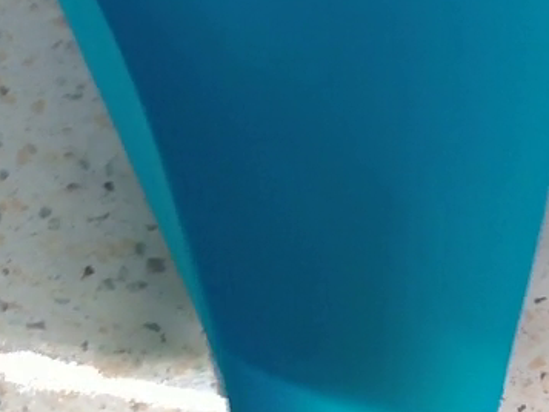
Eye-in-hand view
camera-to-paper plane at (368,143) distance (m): 0.100
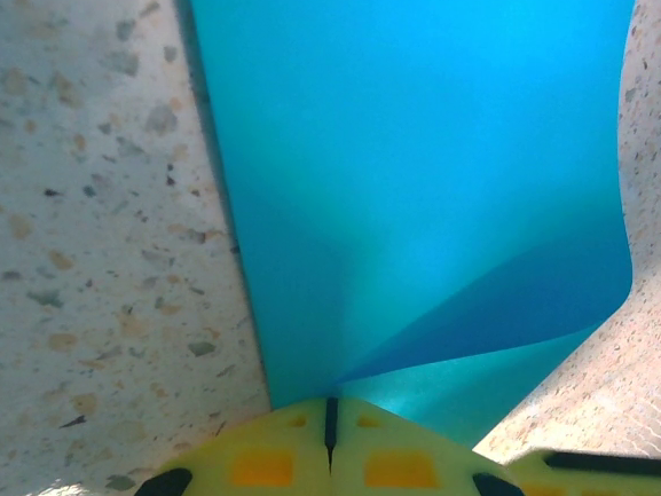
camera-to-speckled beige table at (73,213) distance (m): 0.052
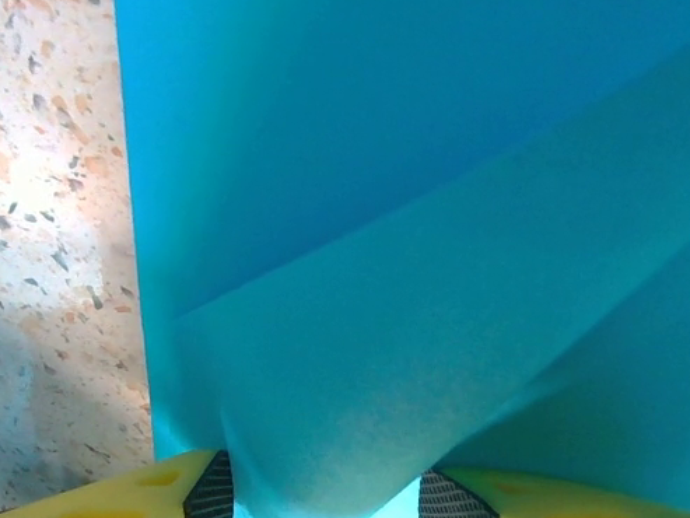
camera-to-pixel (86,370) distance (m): 0.106
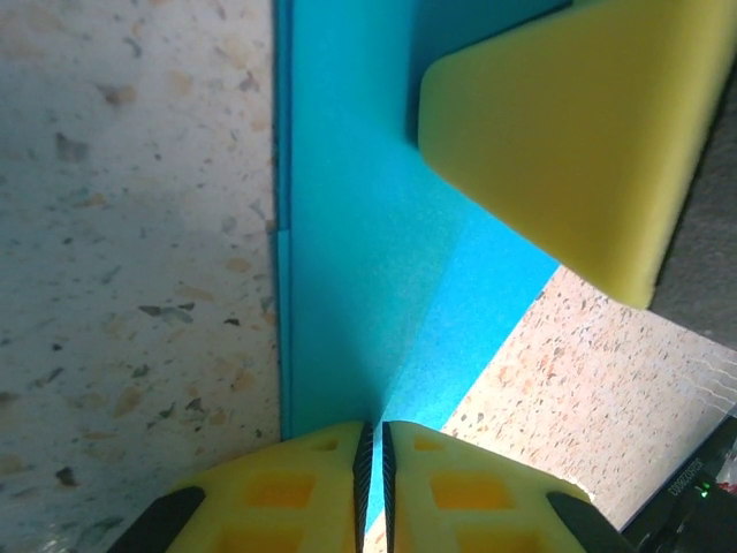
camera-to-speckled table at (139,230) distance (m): 0.053
